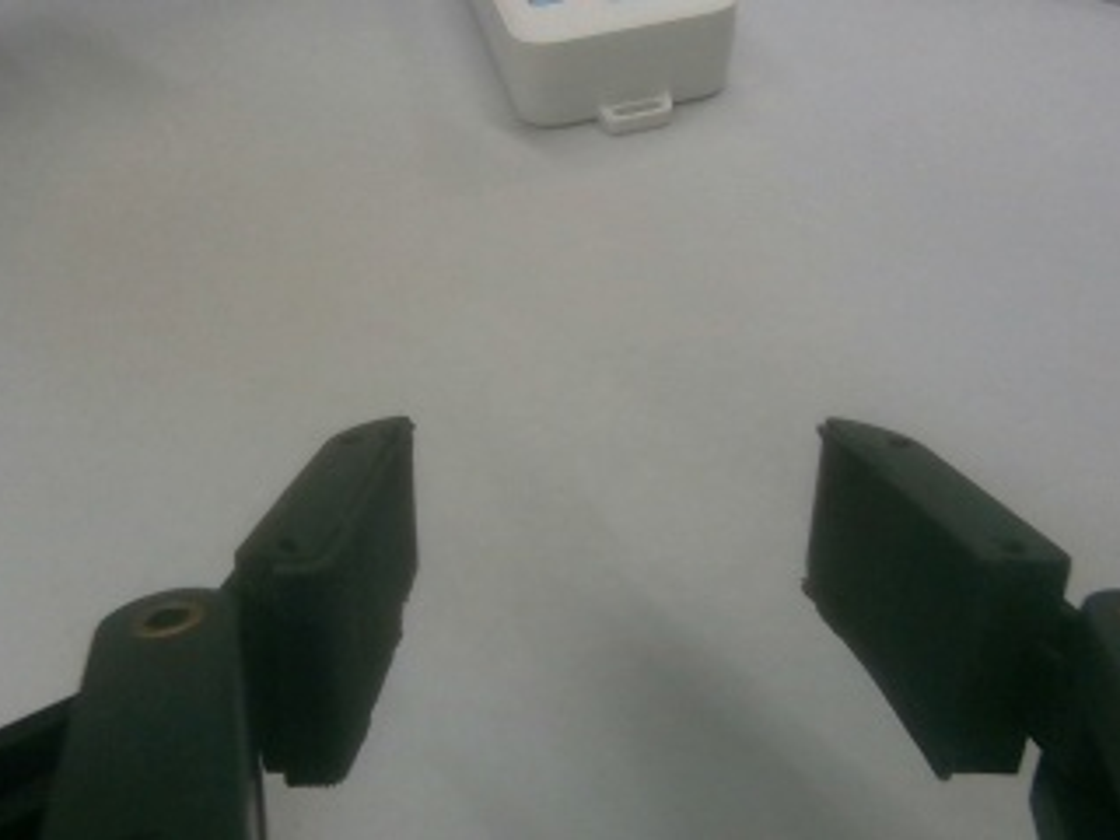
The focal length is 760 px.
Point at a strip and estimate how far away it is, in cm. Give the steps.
Pixel: (607, 54)
Edges: (498, 63), (726, 63)
Size in the image = 726 - 498 = 228 px
Real size ~ 6.9 cm
Distance from the camera = focal length * real size / size in the image = 760 * 6.9 / 228 = 23.0 cm
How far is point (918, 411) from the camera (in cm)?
16.3
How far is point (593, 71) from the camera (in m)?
0.221
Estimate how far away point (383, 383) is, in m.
0.175
